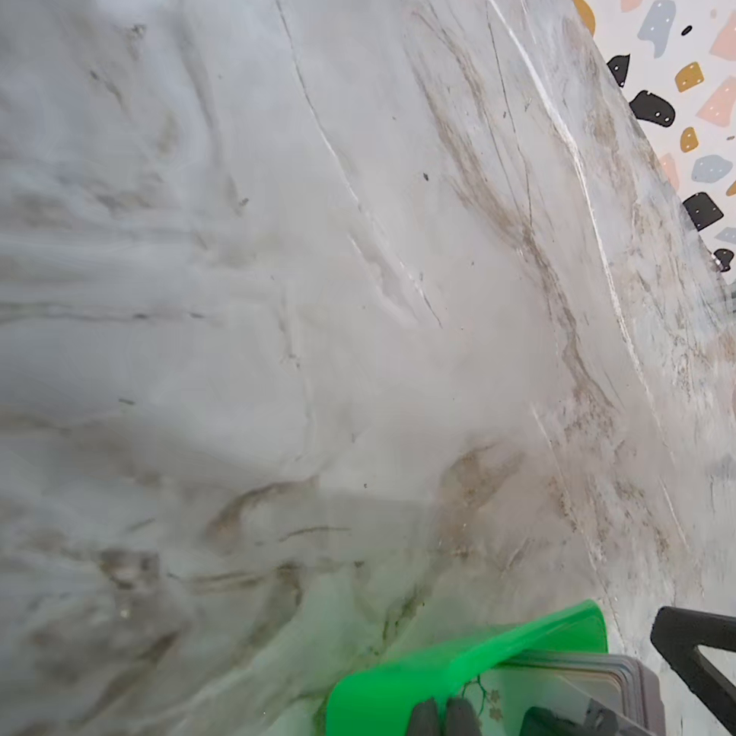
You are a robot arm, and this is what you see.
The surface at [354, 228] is 0.0 centimetres above the table.
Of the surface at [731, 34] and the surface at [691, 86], the surface at [731, 34] is higher.
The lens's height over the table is 11.4 centimetres.
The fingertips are 4.5 centimetres off the table.
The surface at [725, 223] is 2.1 centimetres above the table.
